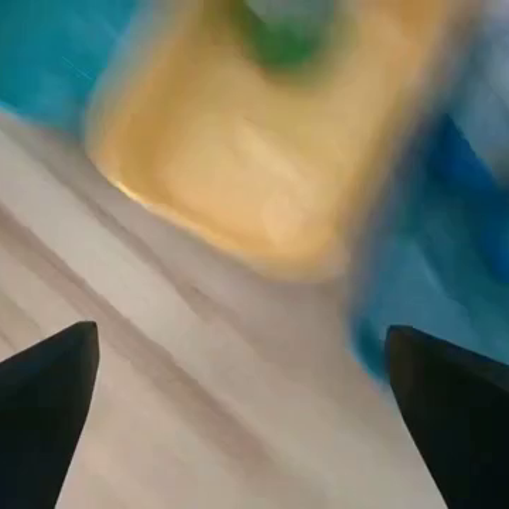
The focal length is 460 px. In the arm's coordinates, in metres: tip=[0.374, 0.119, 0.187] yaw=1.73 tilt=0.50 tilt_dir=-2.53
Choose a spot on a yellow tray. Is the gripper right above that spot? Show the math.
Yellow tray: at (249, 150)
Going straight down, the gripper lands at: (284, 312)
Gap right in the image ~ -0.022 m
Gap up in the image ~ 0.108 m
Image right, in the arm's axes = (cos(yaw), sin(yaw)) = (cos(1.73), sin(1.73)) = (-0.159, 0.987)
Image up, in the arm's axes = (-sin(yaw), cos(yaw)) = (-0.987, -0.159)
Move = gap right * image right + gap up * image up = -0.022 * (-0.159, 0.987) + 0.108 * (-0.987, -0.159) = (-0.103, -0.039) m
Goal = tip + move = (0.374, 0.119) + (-0.103, -0.039) = (0.271, 0.080) m
Distance to move = sqrt((-0.103)**2 + (-0.039)**2) = 0.110 m
Lined up (within 0.02 m)? 0.110 >= 0.02, so no
